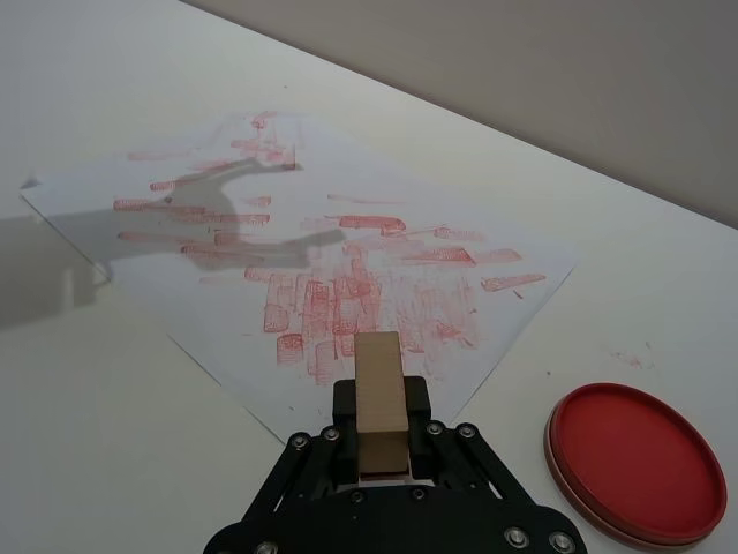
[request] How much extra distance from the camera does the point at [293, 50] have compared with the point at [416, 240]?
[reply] My estimate is 236 mm.
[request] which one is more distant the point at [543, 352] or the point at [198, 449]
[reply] That's the point at [543, 352].
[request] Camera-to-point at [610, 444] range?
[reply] It's roughly 177 mm from the lens.
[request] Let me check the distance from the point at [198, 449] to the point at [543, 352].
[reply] Roughly 161 mm in a straight line.
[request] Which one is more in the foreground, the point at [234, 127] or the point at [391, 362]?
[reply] The point at [391, 362] is nearer the lens.
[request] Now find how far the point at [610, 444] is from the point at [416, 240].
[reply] My estimate is 149 mm.
